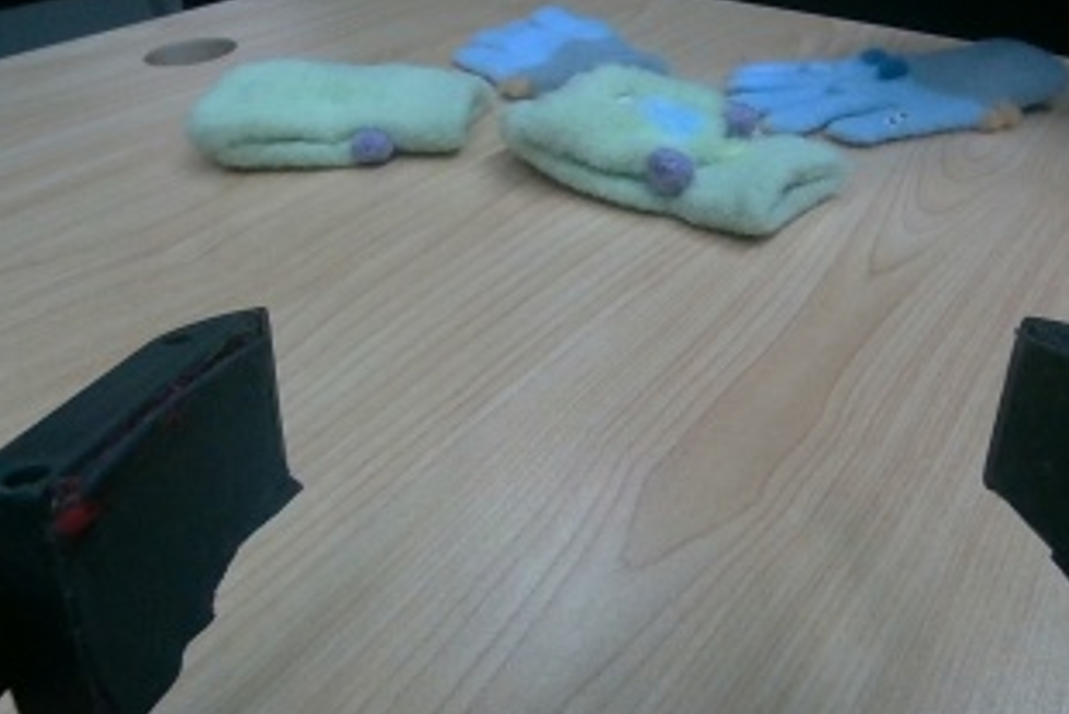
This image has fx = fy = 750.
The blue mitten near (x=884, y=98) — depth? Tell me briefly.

Roughly 31.1 cm from the viewpoint.

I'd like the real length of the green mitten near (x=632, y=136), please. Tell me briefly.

About 11.8 cm.

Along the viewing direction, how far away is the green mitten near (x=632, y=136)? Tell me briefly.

Roughly 25.8 cm.

